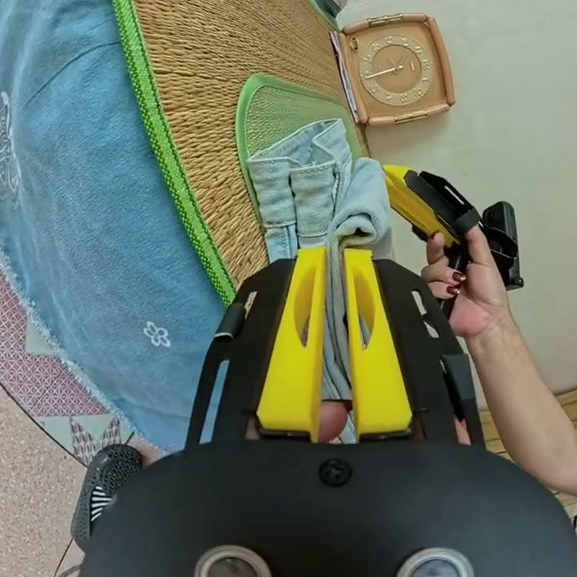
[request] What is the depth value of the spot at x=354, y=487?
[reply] Close to 4.7 cm.
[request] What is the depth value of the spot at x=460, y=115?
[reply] Close to 91.7 cm.
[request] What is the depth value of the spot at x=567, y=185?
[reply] Close to 85.2 cm.
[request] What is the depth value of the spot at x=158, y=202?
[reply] Close to 18.5 cm.
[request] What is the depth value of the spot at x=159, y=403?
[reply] Close to 29.7 cm.
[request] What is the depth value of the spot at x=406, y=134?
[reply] Close to 105.1 cm.
